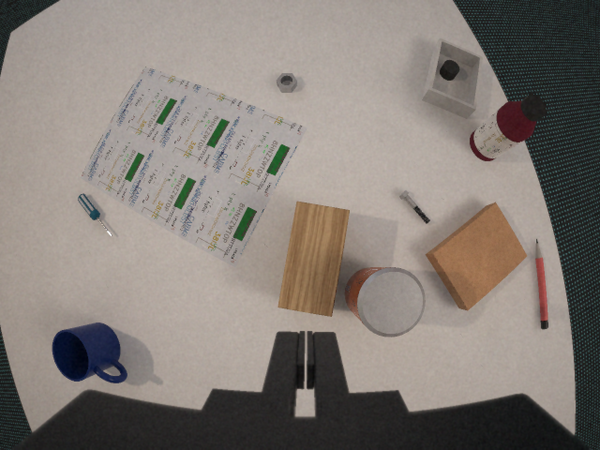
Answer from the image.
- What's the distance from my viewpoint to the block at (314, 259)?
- 34.7 centimetres
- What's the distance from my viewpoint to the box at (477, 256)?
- 38.3 centimetres
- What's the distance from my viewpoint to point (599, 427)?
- 107.6 centimetres
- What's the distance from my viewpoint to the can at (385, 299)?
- 29.0 centimetres
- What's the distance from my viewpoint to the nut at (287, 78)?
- 44.5 centimetres
